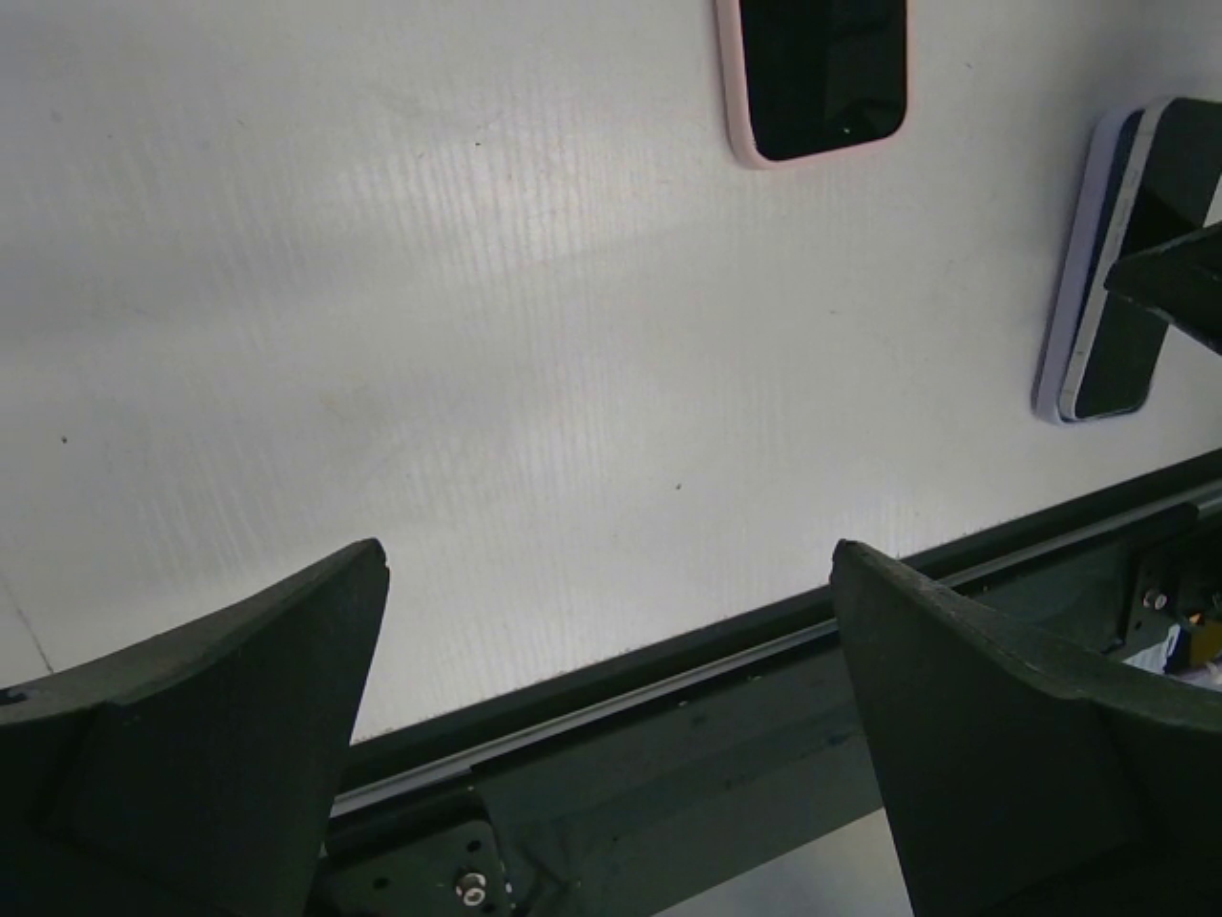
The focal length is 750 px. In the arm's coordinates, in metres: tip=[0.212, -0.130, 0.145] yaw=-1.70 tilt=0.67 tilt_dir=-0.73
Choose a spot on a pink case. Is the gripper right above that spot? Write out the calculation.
Pink case: pixel (739, 94)
Spot straight below the gripper: (457, 401)
Gap right in the image ≈ 0.100 m
Gap up in the image ≈ 0.101 m
Image right, in the arm's axes = (cos(yaw), sin(yaw)) = (cos(-1.70), sin(-1.70)) = (-0.129, -0.992)
Image up, in the arm's axes = (-sin(yaw), cos(yaw)) = (0.992, -0.129)
Move = gap right · image right + gap up · image up = 0.100 · (-0.129, -0.992) + 0.101 · (0.992, -0.129) = (0.087, -0.112) m
Goal = tip + move = (0.212, -0.130) + (0.087, -0.112) = (0.299, -0.242) m
Distance to move = √(0.087² + (-0.112)²) = 0.142 m
Lined up (within 0.02 m)? 0.142 ≥ 0.02, so no
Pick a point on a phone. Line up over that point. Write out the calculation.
Phone: pixel (816, 67)
Spot straight below the gripper: (457, 401)
Gap right in the image ≈ 0.131 m
Gap up in the image ≈ 0.111 m
Image right, in the arm's axes = (cos(yaw), sin(yaw)) = (cos(-1.70), sin(-1.70)) = (-0.129, -0.992)
Image up, in the arm's axes = (-sin(yaw), cos(yaw)) = (0.992, -0.129)
Move = gap right · image right + gap up · image up = 0.131 · (-0.129, -0.992) + 0.111 · (0.992, -0.129) = (0.093, -0.144) m
Goal = tip + move = (0.212, -0.130) + (0.093, -0.144) = (0.305, -0.274) m
Distance to move = √(0.093² + (-0.144)²) = 0.171 m
Lined up before moving (within 0.02 m)? 0.171 ≥ 0.02, so no
